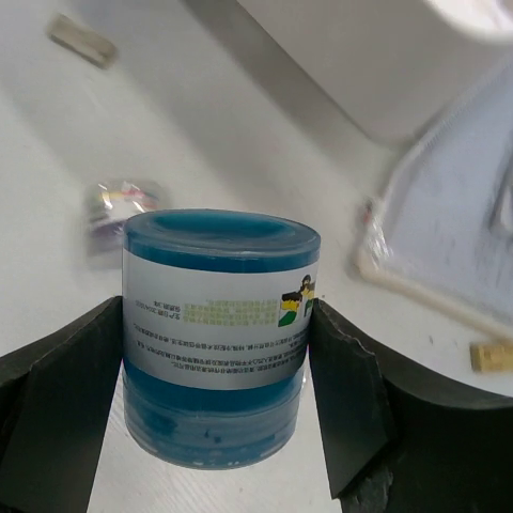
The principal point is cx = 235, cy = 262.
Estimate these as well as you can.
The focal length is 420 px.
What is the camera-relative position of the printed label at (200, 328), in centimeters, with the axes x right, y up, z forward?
(-1.0, -1.8, 11.4)
